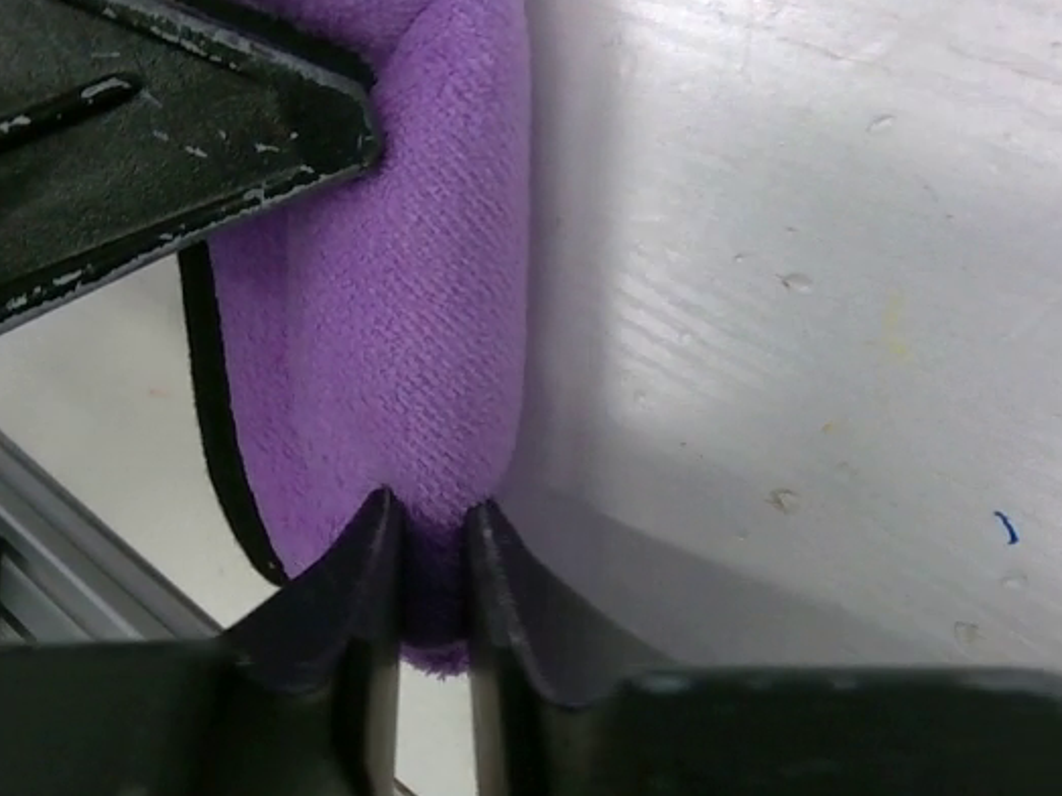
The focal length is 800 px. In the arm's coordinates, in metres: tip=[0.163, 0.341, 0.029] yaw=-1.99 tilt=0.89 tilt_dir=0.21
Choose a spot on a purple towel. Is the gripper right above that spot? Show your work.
Purple towel: at (370, 299)
Going straight down, the gripper lands at: (494, 486)
Offset right in the image ~ -0.002 m
Offset up in the image ~ 0.039 m
Image right, in the arm's axes = (cos(yaw), sin(yaw)) = (cos(-1.99), sin(-1.99)) = (-0.407, -0.913)
Image up, in the arm's axes = (-sin(yaw), cos(yaw)) = (0.913, -0.407)
Move = offset right * image right + offset up * image up = -0.002 * (-0.407, -0.913) + 0.039 * (0.913, -0.407) = (0.036, -0.014) m
Target = tip + move = (0.163, 0.341) + (0.036, -0.014) = (0.199, 0.327) m
Distance to move = sqrt(0.036**2 + (-0.014)**2) = 0.039 m
Lined up (within 0.02 m)? 0.039 >= 0.02, so no
